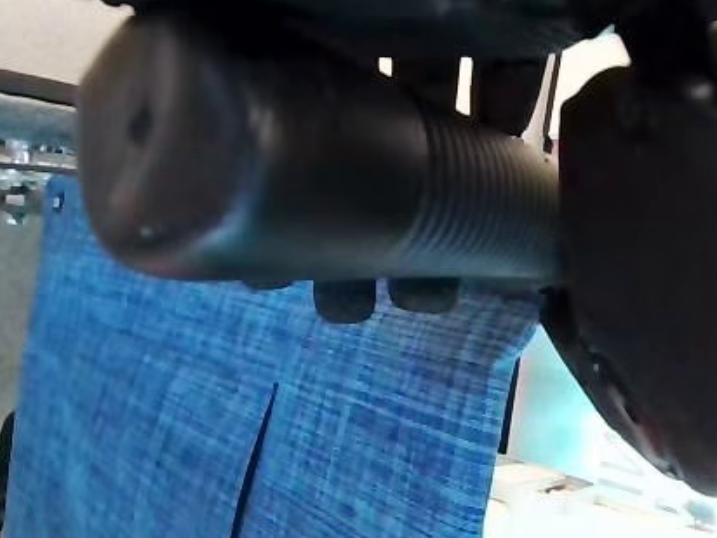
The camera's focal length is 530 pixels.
Which is farther away in this picture, the surface at <463, 103> or the surface at <244, 467>?

The surface at <244, 467> is further away.

What's the distance to the surface at <430, 531> from the camera position? In mm, please.

It's about 189 mm away.

Could you figure out which of the surface at <644, 176> and the surface at <467, 342> is farther away?

The surface at <467, 342>, by depth.

How far from the camera would you say the surface at <627, 126> is? In mm, please.

Depth: 68 mm.

Would the surface at <72, 98> be more than 100 mm from the camera in this shot?

Yes

